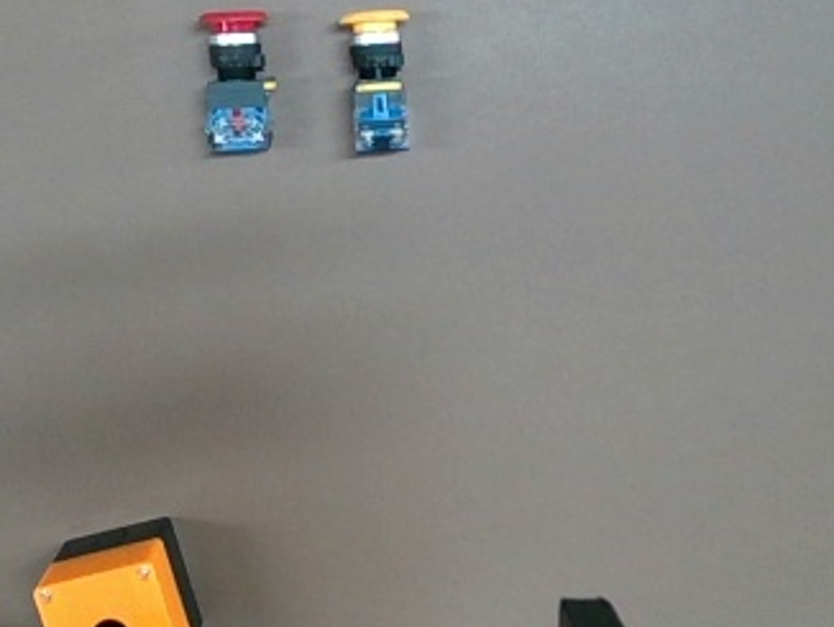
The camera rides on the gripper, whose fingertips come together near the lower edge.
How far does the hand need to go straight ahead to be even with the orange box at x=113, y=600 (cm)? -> about 38.3cm
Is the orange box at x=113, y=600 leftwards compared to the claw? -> yes
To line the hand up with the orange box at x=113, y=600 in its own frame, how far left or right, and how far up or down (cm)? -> left 11.1cm; down 18.0cm
